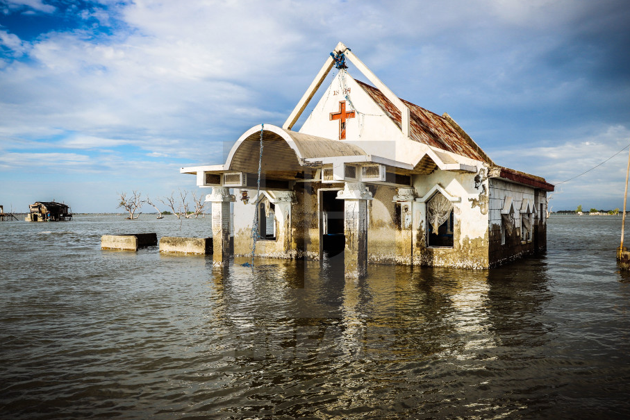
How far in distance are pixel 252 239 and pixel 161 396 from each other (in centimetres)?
1489

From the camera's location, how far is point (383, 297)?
1055cm

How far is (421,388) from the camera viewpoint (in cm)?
516

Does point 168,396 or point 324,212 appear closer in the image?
point 168,396

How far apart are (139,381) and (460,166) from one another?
11.6 m

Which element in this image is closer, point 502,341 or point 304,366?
point 304,366

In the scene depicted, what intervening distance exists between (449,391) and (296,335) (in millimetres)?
2977

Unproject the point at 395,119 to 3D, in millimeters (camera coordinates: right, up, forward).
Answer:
(3152, 3532, 16410)

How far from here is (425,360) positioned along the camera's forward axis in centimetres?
610

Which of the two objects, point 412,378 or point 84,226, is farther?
point 84,226

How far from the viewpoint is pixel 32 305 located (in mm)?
10027

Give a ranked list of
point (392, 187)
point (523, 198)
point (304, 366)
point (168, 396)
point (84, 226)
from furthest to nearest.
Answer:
point (84, 226)
point (523, 198)
point (392, 187)
point (304, 366)
point (168, 396)

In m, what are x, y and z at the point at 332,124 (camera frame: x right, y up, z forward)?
(0.71, 3.53, 17.32)

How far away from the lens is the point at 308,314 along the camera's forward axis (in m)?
8.83

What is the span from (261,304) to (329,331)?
9.00 ft

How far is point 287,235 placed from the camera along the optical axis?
18.6m

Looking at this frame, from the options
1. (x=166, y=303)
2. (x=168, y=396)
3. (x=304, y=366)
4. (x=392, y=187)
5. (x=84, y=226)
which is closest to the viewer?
(x=168, y=396)

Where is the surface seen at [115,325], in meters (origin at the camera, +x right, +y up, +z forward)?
(-3.94, -2.28, 8.15)

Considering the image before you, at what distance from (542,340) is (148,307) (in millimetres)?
8242

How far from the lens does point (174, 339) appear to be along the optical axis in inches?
282

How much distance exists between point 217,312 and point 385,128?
1003 centimetres

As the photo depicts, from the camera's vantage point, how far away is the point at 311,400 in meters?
4.81

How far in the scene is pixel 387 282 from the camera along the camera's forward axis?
12.9m
